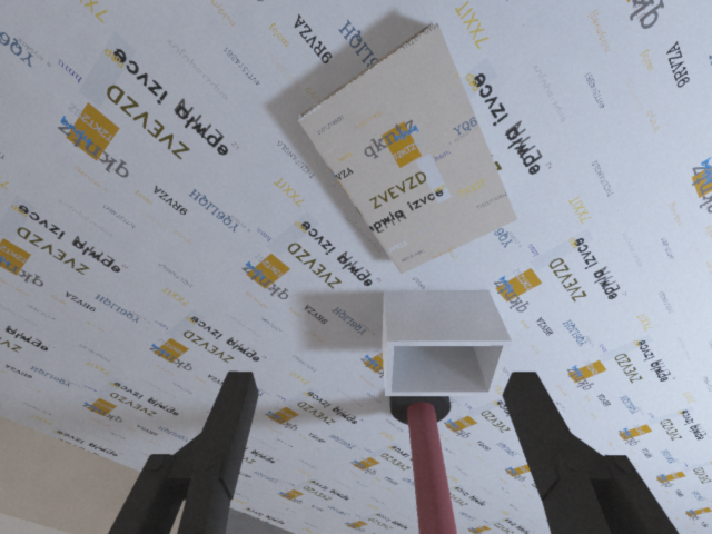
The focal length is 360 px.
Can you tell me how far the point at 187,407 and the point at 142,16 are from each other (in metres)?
0.52

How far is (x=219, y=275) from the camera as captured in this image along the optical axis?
16.21 inches

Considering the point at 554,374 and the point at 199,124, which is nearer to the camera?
the point at 199,124

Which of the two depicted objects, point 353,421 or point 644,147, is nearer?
point 644,147

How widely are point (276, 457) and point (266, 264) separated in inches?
17.29

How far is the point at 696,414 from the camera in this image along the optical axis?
556 millimetres

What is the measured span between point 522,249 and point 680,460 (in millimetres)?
599

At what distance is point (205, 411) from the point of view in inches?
22.51

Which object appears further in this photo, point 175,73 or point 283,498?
point 283,498

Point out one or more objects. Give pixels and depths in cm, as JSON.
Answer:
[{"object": "bin", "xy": [442, 327], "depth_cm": 37.0}, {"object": "book", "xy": [412, 152], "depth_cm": 30.2}]

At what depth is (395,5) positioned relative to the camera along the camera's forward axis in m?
0.26

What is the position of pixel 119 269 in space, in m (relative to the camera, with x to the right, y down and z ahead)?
(-0.272, 0.003, 0.409)

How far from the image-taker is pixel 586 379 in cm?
51.1

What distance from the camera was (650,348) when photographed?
472 millimetres

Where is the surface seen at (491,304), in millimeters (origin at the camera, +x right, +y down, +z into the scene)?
(151, 42, 398)

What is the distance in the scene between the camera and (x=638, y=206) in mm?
354

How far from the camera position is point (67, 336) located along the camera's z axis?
1.560 feet

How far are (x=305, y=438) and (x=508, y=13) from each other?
2.077 feet
